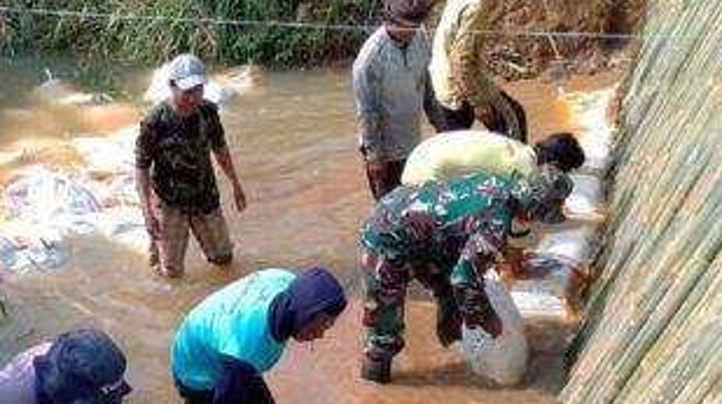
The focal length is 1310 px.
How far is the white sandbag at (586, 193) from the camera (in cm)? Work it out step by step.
Edges: (581, 171), (581, 220)
Physical size ≈ 25.0 cm
Apparent size = 220 − 171 = 49 px
Depth = focal length × physical size ÷ apparent size = 1310 × 25.0 ÷ 49 = 668.4 cm
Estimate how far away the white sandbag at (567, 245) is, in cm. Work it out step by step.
Edges: (529, 250), (593, 250)
Physical size ≈ 30.5 cm
Apparent size = 593 − 529 = 64 px
Depth = focal length × physical size ÷ apparent size = 1310 × 30.5 ÷ 64 = 624.3 cm
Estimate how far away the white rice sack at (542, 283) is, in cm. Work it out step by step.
Edges: (510, 287), (568, 287)
Physical size ≈ 27.2 cm
Apparent size = 568 − 510 = 58 px
Depth = focal length × physical size ÷ apparent size = 1310 × 27.2 ÷ 58 = 614.3 cm
